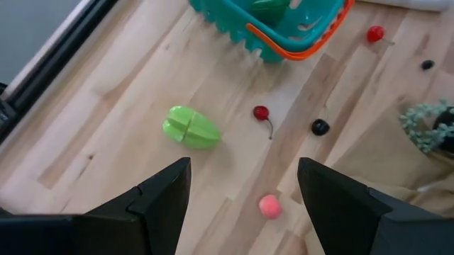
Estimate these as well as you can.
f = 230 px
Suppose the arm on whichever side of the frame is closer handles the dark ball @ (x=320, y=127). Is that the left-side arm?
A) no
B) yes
A
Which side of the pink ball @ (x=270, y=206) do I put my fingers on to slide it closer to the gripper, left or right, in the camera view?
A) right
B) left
A
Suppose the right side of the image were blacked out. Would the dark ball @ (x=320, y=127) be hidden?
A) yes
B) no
A
